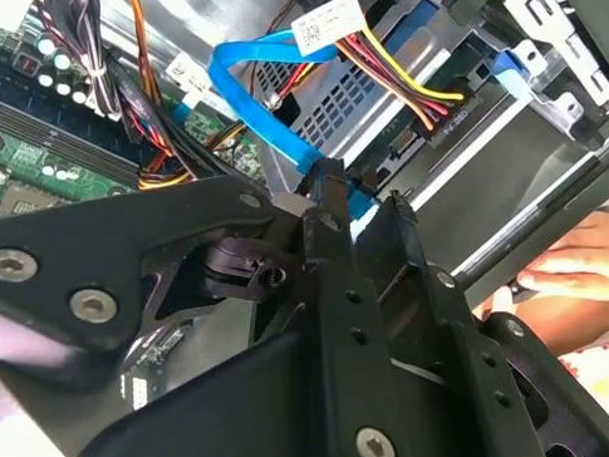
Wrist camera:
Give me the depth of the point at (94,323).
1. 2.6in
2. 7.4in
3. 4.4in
1

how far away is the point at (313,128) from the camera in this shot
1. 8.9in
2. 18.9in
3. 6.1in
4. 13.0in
1

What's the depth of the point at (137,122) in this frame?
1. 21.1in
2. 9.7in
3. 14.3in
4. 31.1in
2

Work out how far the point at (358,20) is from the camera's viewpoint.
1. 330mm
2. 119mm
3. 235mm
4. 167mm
4

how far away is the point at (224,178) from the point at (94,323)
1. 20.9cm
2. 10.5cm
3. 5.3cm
3

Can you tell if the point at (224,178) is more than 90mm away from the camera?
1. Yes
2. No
1

